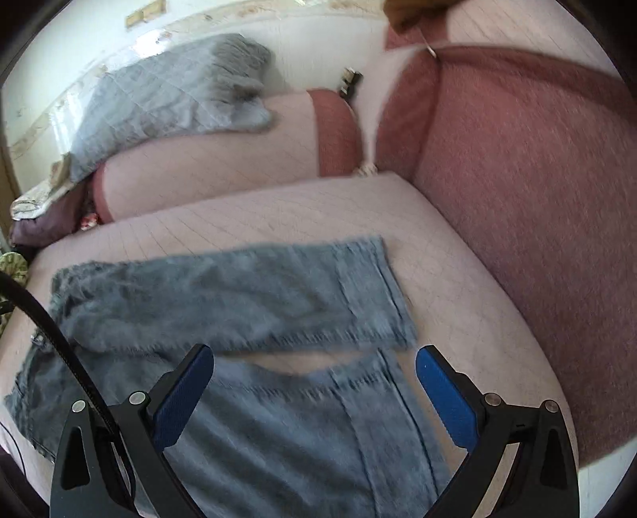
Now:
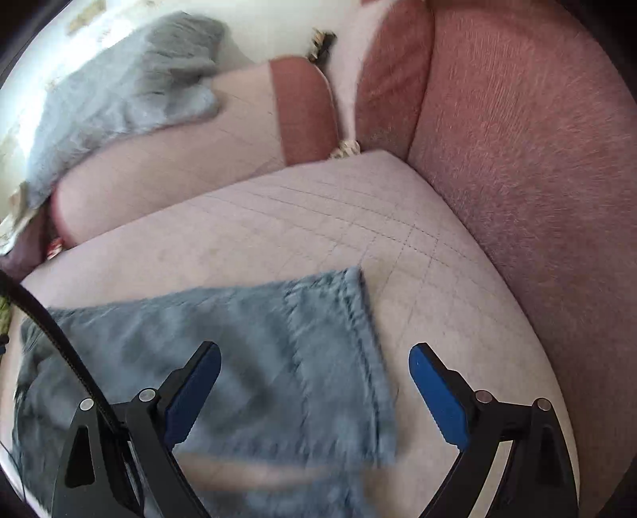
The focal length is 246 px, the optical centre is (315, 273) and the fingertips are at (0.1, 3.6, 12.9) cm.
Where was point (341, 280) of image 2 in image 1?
[372, 244]
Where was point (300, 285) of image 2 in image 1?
[344, 246]
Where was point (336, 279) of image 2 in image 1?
[369, 243]
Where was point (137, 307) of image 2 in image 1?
[208, 256]
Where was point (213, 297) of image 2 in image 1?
[280, 250]
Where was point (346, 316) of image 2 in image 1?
[374, 264]
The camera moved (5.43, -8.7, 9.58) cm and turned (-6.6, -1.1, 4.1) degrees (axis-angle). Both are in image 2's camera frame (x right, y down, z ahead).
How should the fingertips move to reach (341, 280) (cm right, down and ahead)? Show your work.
Same point in image 1: (372, 244)
Lens distortion: small
Corrected for the turn = (372, 244) rotated by (6.6, 1.1, -4.1) degrees = (375, 210)
Disparity in y = 210 - 280 = -70 px
Pixels from centre = 210 - 273 = -63 px
Depth = (focal length · move down - pixels from centre · move ahead) / disparity = (246 · (-8.7) - (-63) · 9.58) / (-70) = (-2140.2 - (-603.54)) / (-70) = -1536.66 / (-70) = 22.0 cm
Right of the camera = (x - centre x) · depth / focal length = (341 - 315) · 22.0 / 246 = 2.3 cm
Down from the camera = (y - centre y) · depth / focal length = (280 - 273) · 22.0 / 246 = 0.6 cm
Offset = (right, down, depth) - fingertips = (2.3, 0.6, 22.0) - (0.1, 3.6, 12.9) = (2.2, -3.0, 9.1) cm
Between the fingers? no
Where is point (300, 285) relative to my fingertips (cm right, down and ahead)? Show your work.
Same point in image 1: (344, 246)
Lens distortion: small
Corrected for the turn = (344, 246) rotated by (6.6, 1.1, -4.1) degrees = (346, 215)
Disparity in y = 215 - 285 = -70 px
Pixels from centre = 215 - 273 = -58 px
Depth = (focal length · move down - pixels from centre · move ahead) / disparity = (246 · (-8.7) - (-58) · 9.58) / (-70) = (-2140.2 - (-555.64)) / (-70) = -1584.56 / (-70) = 22.6 cm
Right of the camera = (x - centre x) · depth / focal length = (300 - 315) · 22.6 / 246 = -1.4 cm
Down from the camera = (y - centre y) · depth / focal length = (285 - 273) · 22.6 / 246 = 1.1 cm
Offset = (right, down, depth) - fingertips = (-1.4, 1.1, 22.6) - (0.1, 3.6, 12.9) = (-1.5, -2.5, 9.7) cm
Between the fingers? no
